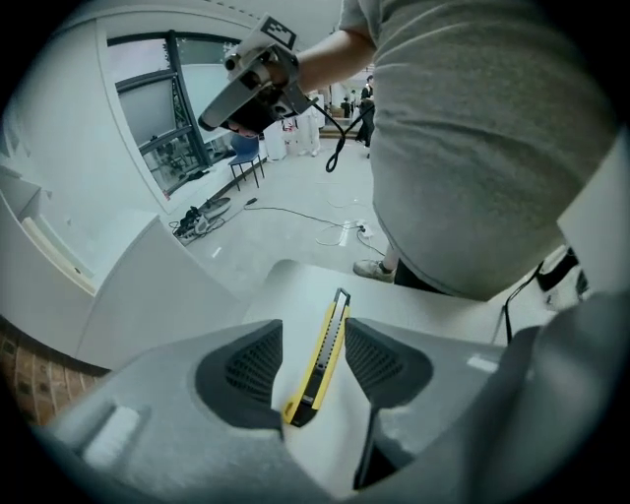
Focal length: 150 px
Q: From where the camera sits, does pixel (292, 140) lie nearer than pixel (345, 386)? Return a boolean.
A: False
Q: So how far away from us is pixel (296, 172) in this picture?
A: Approx. 6.9 feet.
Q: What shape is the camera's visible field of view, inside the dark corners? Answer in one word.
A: Round
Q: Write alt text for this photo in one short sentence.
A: A fisheye view shows a gripper over a box cutter on a white table, with a person in a grey shirt standing nearby.
Q: Looking at this photo, what's the depth of the white tabletop located at (284, 285)?
A: Approx. 0.7 feet.
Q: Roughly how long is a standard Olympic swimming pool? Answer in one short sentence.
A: An Olympic swimming pool is 50 metres long.
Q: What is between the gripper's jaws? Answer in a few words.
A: A yellow and black utility knife
